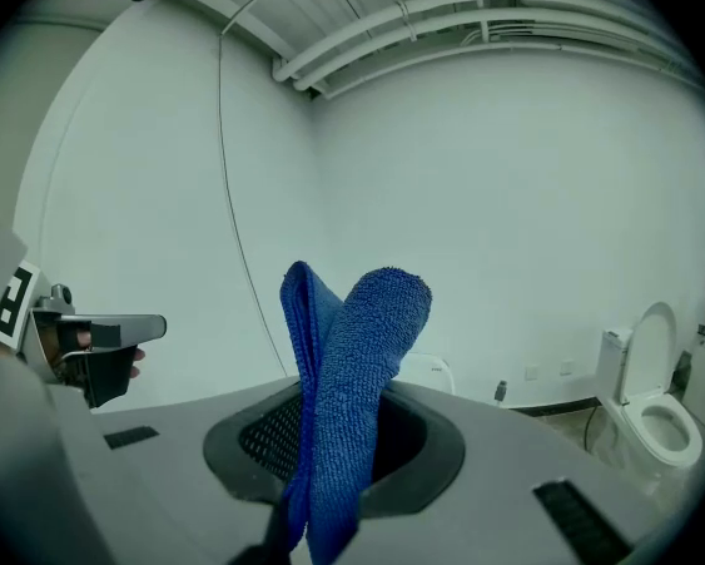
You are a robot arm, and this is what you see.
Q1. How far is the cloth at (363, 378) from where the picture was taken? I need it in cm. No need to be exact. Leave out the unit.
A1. 8

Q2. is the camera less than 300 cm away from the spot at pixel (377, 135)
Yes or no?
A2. yes

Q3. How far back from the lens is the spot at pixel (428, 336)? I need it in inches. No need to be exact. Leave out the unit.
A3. 44

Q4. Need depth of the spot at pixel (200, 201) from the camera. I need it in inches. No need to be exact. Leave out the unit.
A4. 22

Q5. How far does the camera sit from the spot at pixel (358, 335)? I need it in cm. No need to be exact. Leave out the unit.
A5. 9

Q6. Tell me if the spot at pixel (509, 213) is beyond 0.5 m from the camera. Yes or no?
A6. yes

